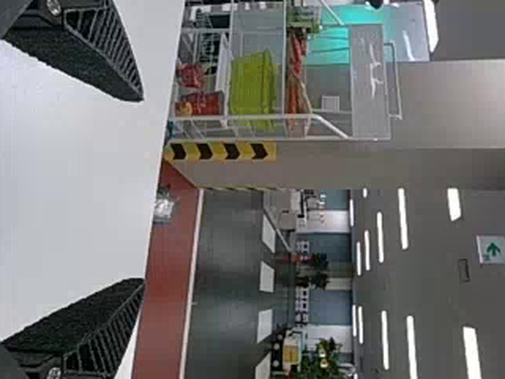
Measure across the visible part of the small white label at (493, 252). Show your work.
Actual size ≈ 22.3 cm
Opposite edges: (493, 236), (493, 262)
Size in pixels = 262 - 236 = 26 px
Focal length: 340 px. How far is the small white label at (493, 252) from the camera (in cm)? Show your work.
Distance = focal length * actual size / size in pixels = 340 * 22.3 / 26 = 291.6 cm
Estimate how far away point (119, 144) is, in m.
0.47
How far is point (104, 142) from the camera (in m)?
0.44
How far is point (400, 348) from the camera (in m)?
6.70
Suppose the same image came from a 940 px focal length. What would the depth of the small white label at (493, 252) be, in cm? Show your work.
Distance = focal length * actual size / size in pixels = 940 * 22.3 / 26 = 806.2 cm
